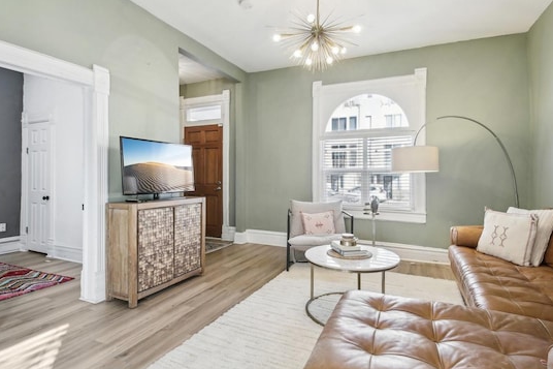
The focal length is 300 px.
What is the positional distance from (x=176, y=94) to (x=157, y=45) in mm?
578

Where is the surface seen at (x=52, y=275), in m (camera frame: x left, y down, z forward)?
(2.69, 1.09, 3.65)

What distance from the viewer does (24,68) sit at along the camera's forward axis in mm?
2381

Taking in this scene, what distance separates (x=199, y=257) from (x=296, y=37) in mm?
3091

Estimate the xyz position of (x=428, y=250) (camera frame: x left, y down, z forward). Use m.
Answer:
(-2.17, 0.94, 4.12)

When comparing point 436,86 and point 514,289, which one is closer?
point 514,289

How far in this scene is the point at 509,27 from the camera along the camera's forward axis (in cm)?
359

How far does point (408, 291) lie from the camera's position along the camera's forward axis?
300cm

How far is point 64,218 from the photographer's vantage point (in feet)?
14.5

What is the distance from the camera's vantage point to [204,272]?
146 inches

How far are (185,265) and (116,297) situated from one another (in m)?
0.72

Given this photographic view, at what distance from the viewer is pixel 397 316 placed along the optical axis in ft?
5.05

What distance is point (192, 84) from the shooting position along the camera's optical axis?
5875mm

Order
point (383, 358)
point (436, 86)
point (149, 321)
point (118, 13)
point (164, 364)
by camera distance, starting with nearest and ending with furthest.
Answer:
point (383, 358) → point (164, 364) → point (149, 321) → point (118, 13) → point (436, 86)

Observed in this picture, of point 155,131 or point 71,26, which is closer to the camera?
point 71,26

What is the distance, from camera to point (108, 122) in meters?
3.00

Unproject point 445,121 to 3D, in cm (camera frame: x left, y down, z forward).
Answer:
(-235, -88, 403)

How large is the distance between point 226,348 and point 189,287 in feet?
4.29

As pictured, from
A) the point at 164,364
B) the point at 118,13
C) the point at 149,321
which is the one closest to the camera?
the point at 164,364

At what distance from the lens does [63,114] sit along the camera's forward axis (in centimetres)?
442

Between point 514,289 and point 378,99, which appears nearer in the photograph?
point 514,289

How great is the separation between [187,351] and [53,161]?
3.97 m

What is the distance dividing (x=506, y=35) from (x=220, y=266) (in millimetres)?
4839
